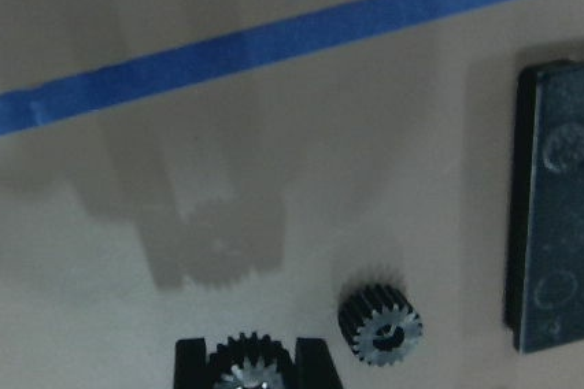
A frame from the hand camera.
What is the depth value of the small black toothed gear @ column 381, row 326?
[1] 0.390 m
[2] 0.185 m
[2] 0.185 m
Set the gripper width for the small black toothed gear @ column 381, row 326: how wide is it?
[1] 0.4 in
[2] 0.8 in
[2] 0.8 in
